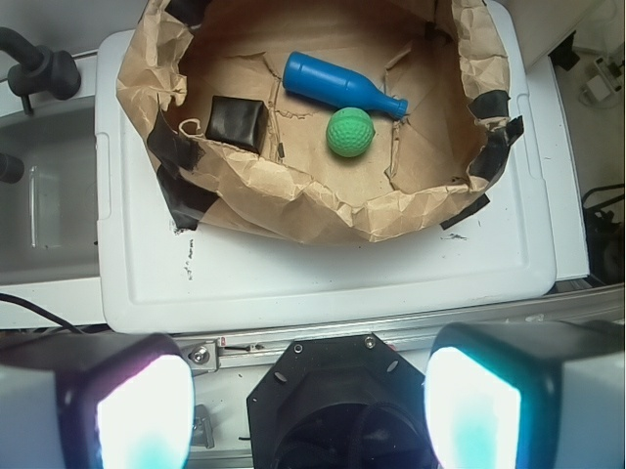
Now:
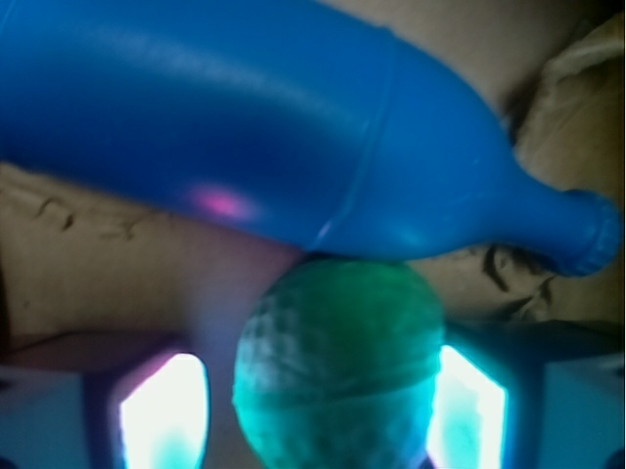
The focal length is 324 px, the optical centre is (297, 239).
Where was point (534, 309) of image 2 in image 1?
[399, 128]
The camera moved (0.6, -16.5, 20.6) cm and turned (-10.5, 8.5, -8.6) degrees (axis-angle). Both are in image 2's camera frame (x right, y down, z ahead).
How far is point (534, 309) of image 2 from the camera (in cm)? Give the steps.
Same point in image 1: (399, 128)
Lens distortion: too large to triangulate
Depth: about 8.3 cm
